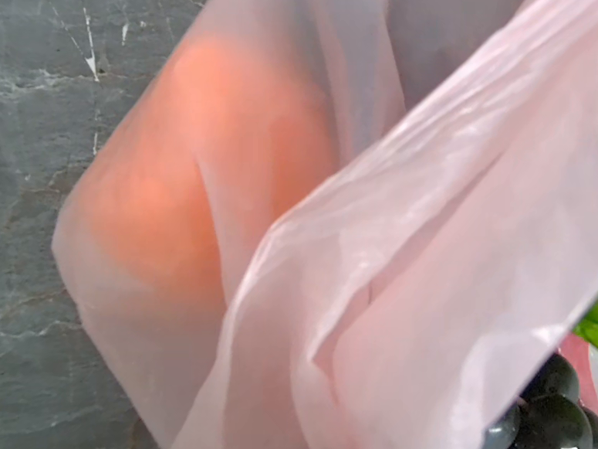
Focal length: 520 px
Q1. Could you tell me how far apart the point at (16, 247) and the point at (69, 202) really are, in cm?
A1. 1.5 centimeters

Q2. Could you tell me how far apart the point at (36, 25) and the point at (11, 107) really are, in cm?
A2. 2.2 centimeters

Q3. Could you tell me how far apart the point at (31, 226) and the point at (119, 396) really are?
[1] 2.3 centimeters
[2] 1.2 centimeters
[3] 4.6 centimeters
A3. 3

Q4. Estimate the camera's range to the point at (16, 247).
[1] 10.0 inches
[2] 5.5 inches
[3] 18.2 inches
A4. 2

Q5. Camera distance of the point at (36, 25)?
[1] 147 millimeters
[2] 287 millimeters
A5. 1

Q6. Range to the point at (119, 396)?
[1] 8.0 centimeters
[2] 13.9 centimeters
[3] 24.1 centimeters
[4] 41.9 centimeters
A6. 2

